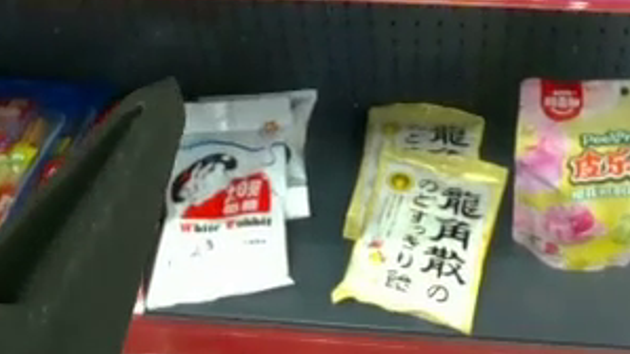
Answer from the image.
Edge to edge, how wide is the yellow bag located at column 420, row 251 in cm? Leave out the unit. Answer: 11.9
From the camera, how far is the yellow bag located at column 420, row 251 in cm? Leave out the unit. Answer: 67.9
